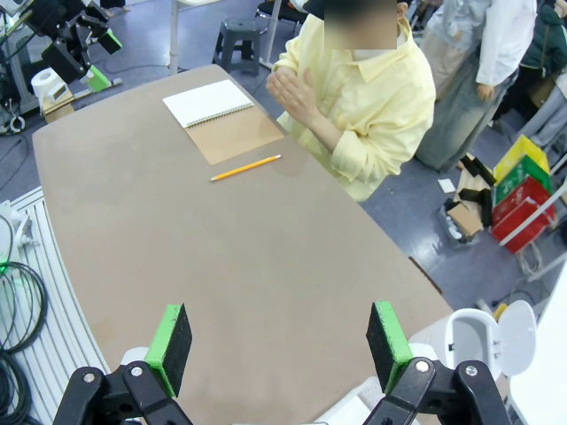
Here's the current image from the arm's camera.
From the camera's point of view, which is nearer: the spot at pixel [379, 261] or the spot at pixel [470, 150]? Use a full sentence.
Comparing how far the spot at pixel [379, 261] and the spot at pixel [470, 150] are from the camera, the nearer is the spot at pixel [379, 261].
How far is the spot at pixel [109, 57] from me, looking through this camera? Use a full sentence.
Along the camera's viewing axis, the spot at pixel [109, 57] is 236.4 cm out.
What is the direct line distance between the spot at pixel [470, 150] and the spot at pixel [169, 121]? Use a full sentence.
The vector from the spot at pixel [470, 150] to the spot at pixel [169, 121] has a length of 275.1 cm.
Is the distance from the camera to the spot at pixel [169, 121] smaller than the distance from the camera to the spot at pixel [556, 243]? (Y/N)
Y
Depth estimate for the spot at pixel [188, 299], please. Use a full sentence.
The spot at pixel [188, 299] appears at a camera distance of 52.2 cm.
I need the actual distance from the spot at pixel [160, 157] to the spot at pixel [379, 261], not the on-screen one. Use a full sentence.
The distance of the spot at pixel [160, 157] from the spot at pixel [379, 261] is about 52.3 cm.
